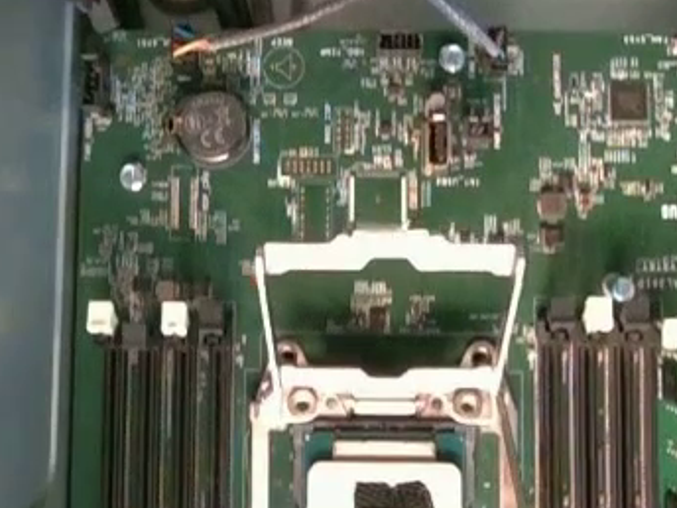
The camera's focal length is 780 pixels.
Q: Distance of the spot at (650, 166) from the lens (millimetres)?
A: Approx. 225mm
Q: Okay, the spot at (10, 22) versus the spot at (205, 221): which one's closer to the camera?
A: The spot at (10, 22)
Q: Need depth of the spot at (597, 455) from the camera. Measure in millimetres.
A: Approx. 223mm
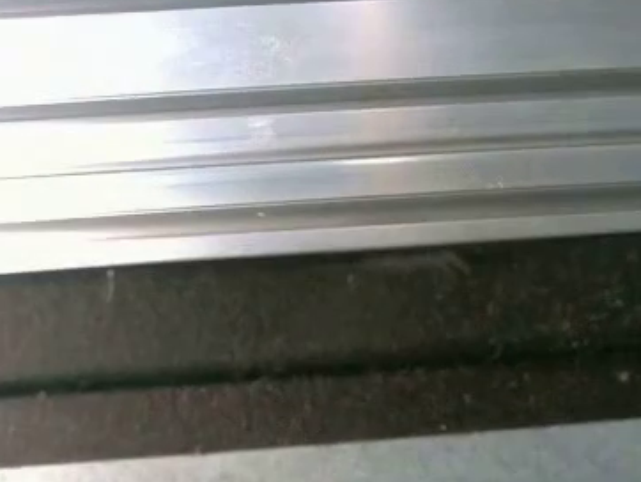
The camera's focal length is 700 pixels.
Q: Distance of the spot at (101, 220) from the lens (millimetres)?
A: Approx. 238mm
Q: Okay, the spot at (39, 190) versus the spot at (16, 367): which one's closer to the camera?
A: The spot at (16, 367)
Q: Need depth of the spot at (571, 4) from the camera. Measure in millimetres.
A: Approx. 240mm
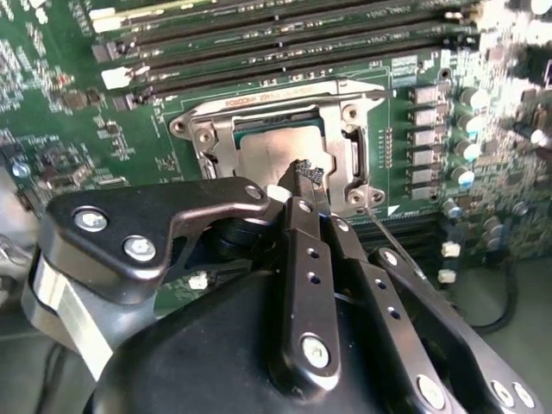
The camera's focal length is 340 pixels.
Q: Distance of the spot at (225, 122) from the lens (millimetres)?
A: Approx. 157mm
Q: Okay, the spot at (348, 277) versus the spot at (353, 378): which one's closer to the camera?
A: The spot at (353, 378)
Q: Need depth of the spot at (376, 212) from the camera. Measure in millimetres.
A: Approx. 192mm
